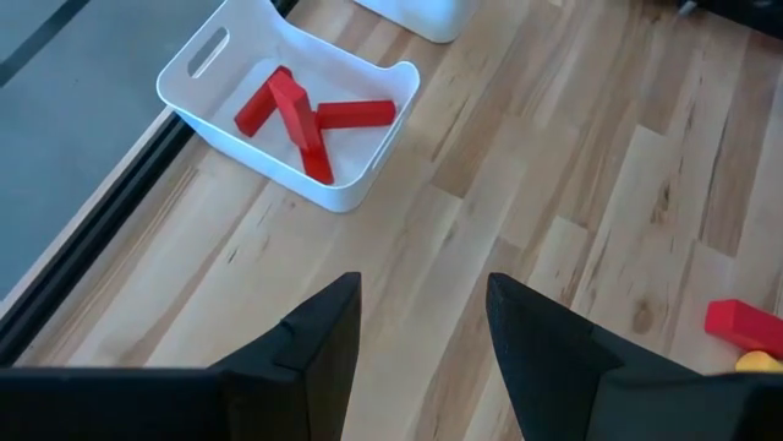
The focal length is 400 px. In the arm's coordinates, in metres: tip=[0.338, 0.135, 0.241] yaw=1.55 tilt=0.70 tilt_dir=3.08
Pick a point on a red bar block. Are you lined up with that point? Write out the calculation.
Red bar block: pixel (738, 324)
Where the gripper would land, going straight down: (398, 346)
Offset right in the picture ≈ 0.293 m
Offset up in the picture ≈ 0.015 m
Picture right, in the arm's axes = (cos(yaw), sin(yaw)) = (cos(1.55), sin(1.55)) = (0.021, 1.000)
Picture up, in the arm's axes = (-sin(yaw), cos(yaw)) = (-1.000, 0.021)
Move = offset right × picture right + offset up × picture up = 0.293 × (0.021, 1.000) + 0.015 × (-1.000, 0.021) = (-0.009, 0.293) m
New position = tip + move = (0.338, 0.135) + (-0.009, 0.293) = (0.329, 0.428) m
Distance to move = √((-0.009)² + 0.293²) = 0.293 m
Lined up (within 0.02 m)? 0.293 ≥ 0.02, so no
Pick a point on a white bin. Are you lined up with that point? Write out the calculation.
White bin: pixel (262, 43)
Where the gripper would land, going straight down: (398, 346)
Offset right in the picture ≈ -0.141 m
Offset up in the picture ≈ 0.301 m
Picture right, in the arm's axes = (cos(yaw), sin(yaw)) = (cos(1.55), sin(1.55)) = (0.021, 1.000)
Picture up, in the arm's axes = (-sin(yaw), cos(yaw)) = (-1.000, 0.021)
Move = offset right × picture right + offset up × picture up = -0.141 × (0.021, 1.000) + 0.301 × (-1.000, 0.021) = (-0.304, -0.135) m
New position = tip + move = (0.338, 0.135) + (-0.304, -0.135) = (0.034, 0.000) m
Distance to move = √((-0.304)² + (-0.135)²) = 0.333 m
Lined up (within 0.02 m)? 0.333 ≥ 0.02, so no
